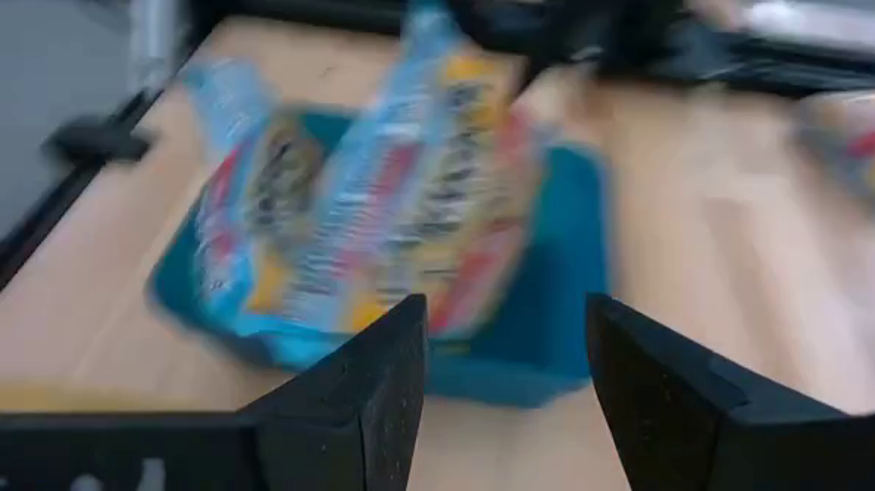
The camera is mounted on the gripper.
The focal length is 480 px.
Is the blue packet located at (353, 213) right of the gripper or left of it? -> Left
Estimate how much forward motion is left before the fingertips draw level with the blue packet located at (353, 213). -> 80 millimetres
